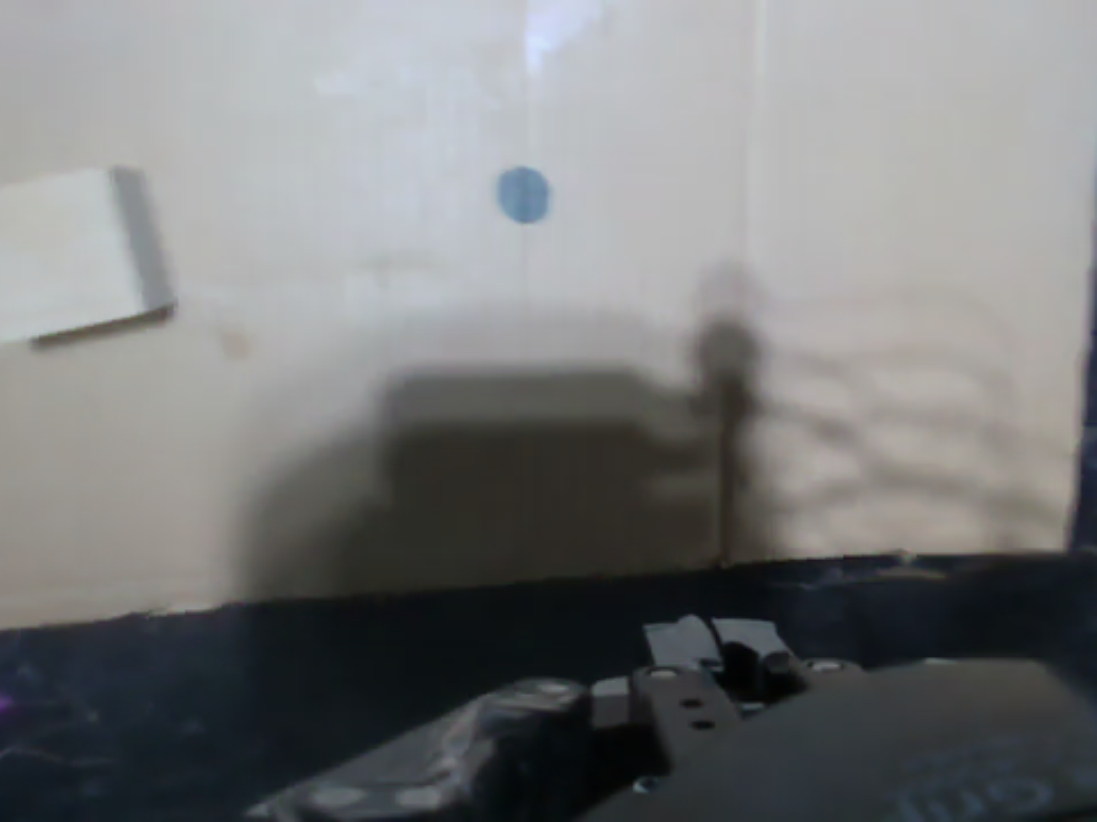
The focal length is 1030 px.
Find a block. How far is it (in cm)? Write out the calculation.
Position in the image: (65, 266)
Edges: (43, 178), (78, 330)
Size in pixels = √((78 − 43)² + (330 − 178)²) = 156 px
Actual size ≈ 4.8 cm
Depth = focal length × actual size / size in pixels = 1030 × 4.8 / 156 = 31.7 cm
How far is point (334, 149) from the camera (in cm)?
38.4
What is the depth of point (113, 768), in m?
0.420
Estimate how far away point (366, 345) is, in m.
0.398
